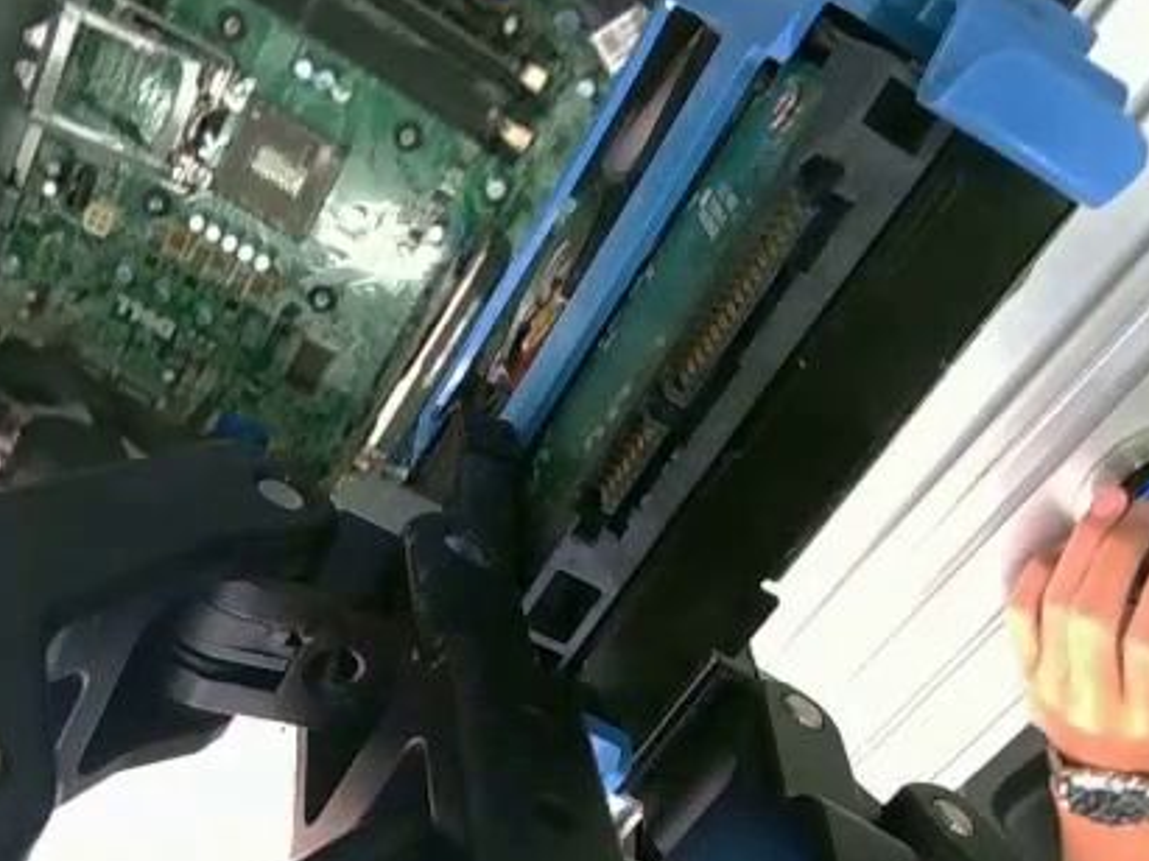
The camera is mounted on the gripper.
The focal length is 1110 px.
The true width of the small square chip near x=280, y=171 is 0.041 m.
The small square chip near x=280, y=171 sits 0.432 m from the camera.
